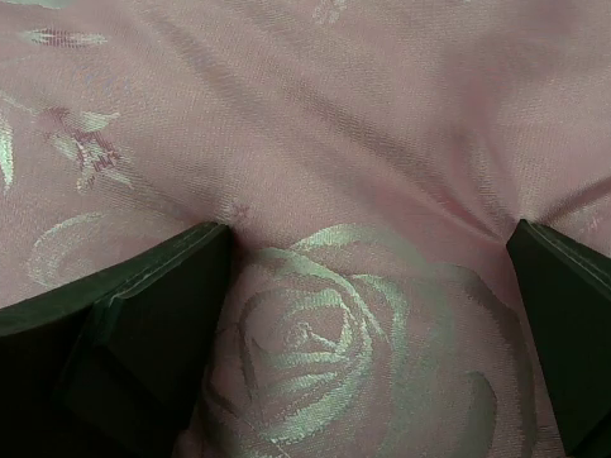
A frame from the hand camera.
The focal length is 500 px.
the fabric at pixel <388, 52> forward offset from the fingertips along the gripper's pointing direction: 49 millimetres
